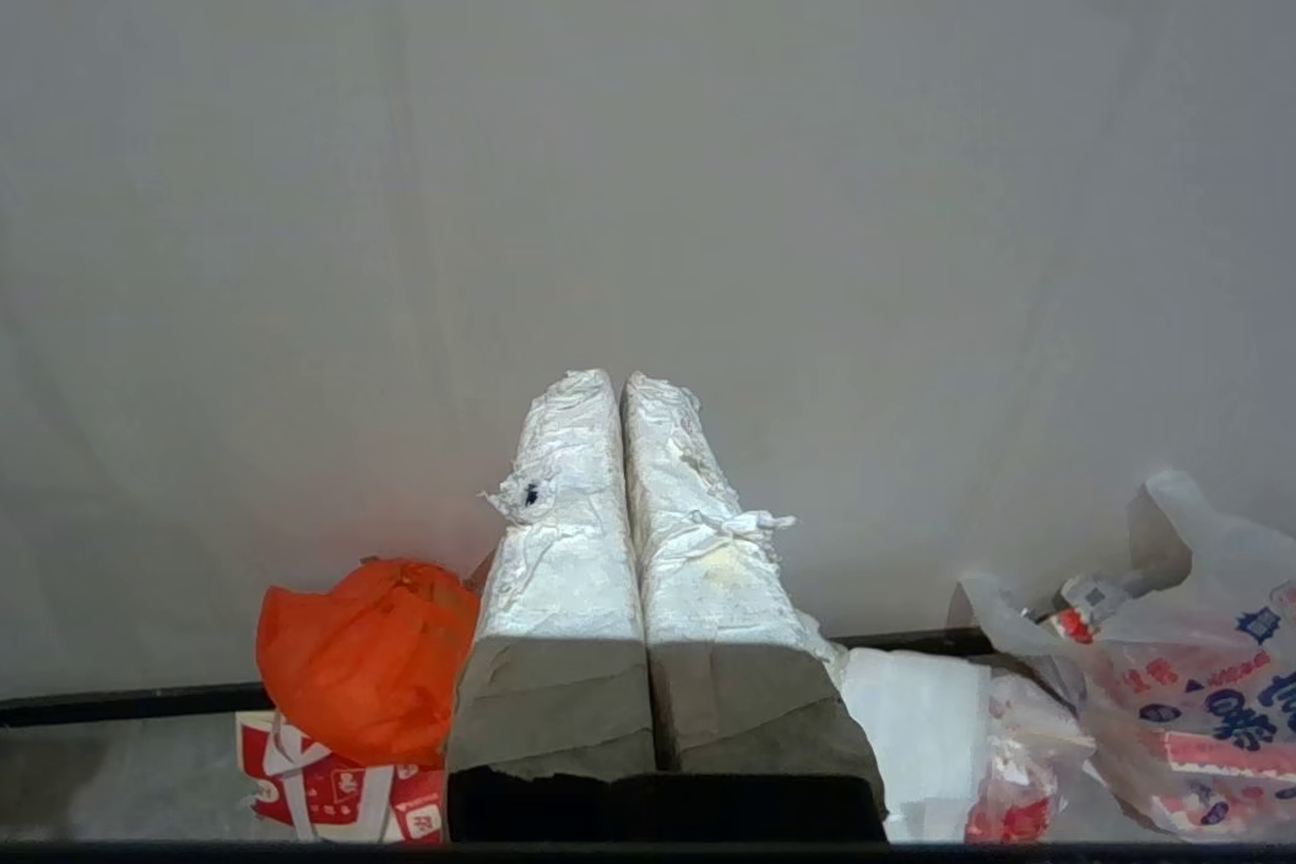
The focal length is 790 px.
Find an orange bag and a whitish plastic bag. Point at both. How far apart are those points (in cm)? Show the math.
Orange bag: pixel (362, 645), depth: about 69.7 cm
Whitish plastic bag: pixel (1189, 678), depth: about 75.0 cm
Offset across the image: about 78.1 cm
Depth offset = 75.0 - 69.7 = 5.3 cm
Straight-line distance = sqrt(offset across the image^2 + depth offset^2) = sqrt(78.1^2 + 5.3^2) = 78.3 cm
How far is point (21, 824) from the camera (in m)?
0.902
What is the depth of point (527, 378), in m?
0.698
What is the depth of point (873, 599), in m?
0.919
